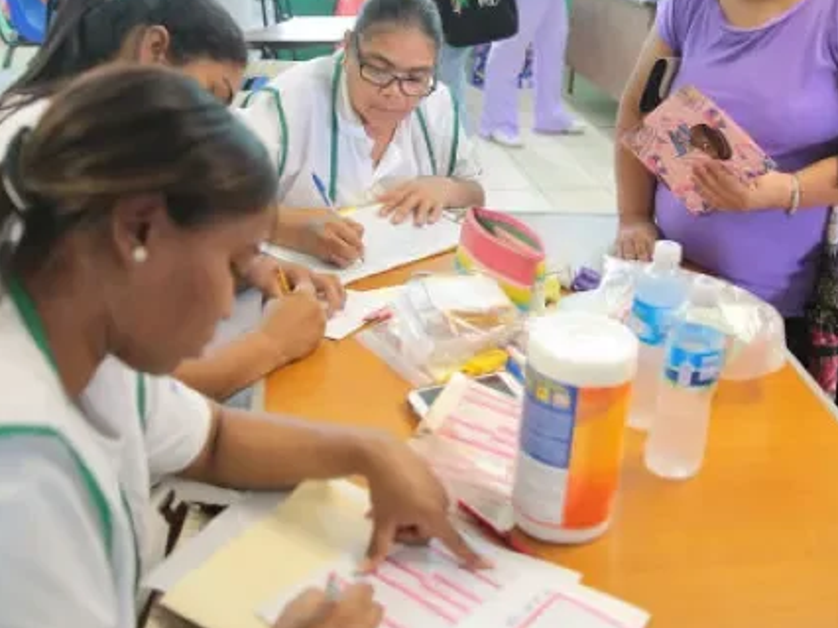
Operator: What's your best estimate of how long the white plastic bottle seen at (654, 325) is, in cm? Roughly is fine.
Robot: 19 cm
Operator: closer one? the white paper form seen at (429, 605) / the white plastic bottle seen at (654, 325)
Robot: the white paper form
